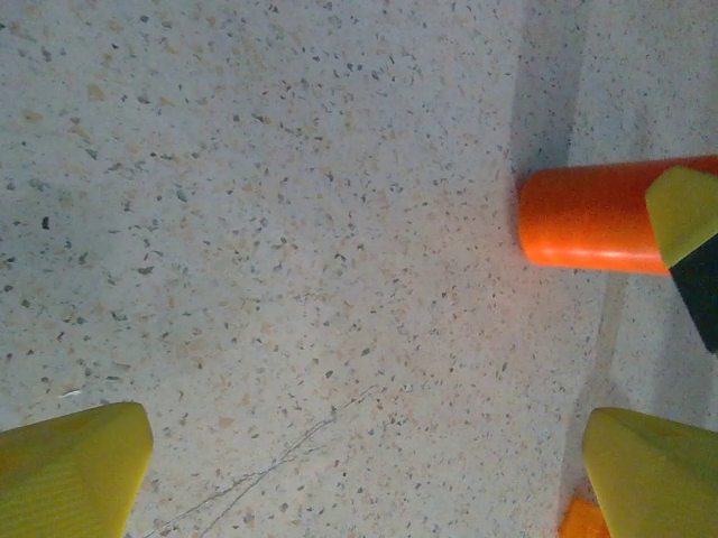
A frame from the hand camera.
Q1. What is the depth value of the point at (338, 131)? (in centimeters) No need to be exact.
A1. 17 cm

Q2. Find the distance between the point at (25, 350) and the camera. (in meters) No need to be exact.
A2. 0.12 m

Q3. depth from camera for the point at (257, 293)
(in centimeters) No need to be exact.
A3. 16 cm

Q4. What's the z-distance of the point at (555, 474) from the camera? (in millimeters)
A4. 277 mm

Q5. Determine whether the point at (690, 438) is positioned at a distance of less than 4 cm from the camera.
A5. No

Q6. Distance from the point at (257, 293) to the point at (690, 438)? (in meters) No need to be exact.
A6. 0.13 m

